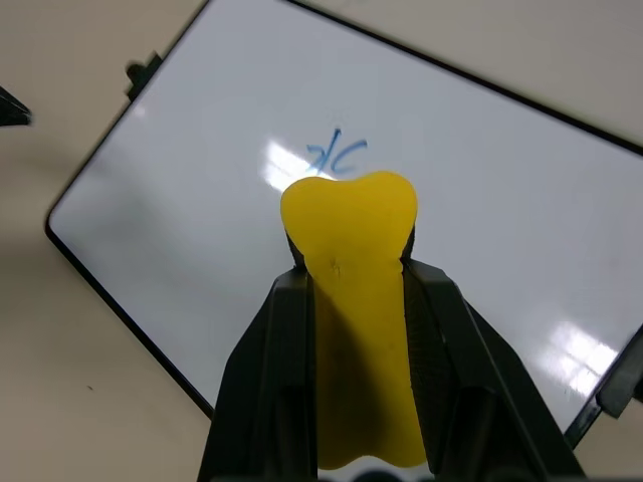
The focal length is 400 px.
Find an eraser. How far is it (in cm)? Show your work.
Location: (351, 261)
Edge pixels: (348, 180), (357, 458)
Span in the image = √((357 - 348)² + (458 - 180)²) = 278 px
True span ≈ 6.4 cm
Depth = focal length × true span / span in the image = 400 × 6.4 / 278 = 9.2 cm
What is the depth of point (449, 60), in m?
0.196
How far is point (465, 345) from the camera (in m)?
0.066
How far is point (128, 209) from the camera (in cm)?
22.2
